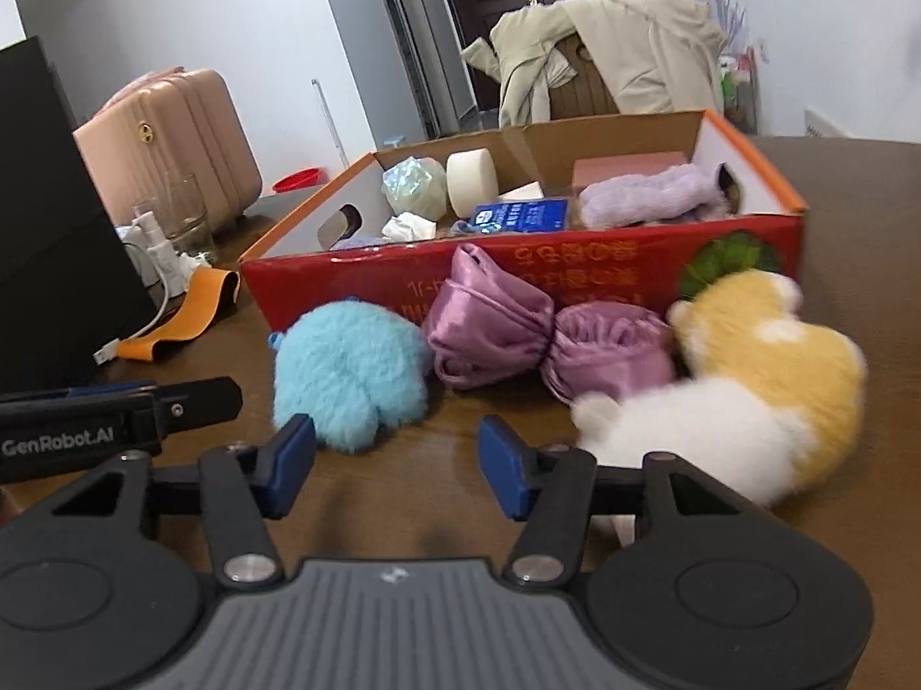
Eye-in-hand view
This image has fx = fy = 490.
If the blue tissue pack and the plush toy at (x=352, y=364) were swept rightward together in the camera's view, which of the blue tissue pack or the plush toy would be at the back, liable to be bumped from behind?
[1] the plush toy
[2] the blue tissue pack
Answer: 1
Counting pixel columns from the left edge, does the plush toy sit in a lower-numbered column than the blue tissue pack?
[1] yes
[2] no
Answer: 1
